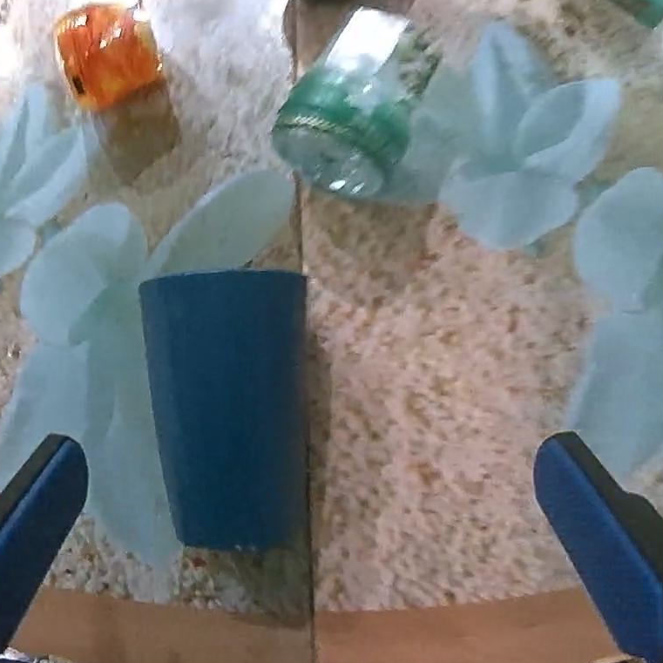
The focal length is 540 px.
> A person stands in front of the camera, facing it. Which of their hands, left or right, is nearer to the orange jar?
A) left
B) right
B
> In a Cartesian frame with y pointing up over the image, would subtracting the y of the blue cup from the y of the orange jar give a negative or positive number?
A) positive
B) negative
A
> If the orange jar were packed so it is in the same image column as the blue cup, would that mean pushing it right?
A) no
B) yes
B
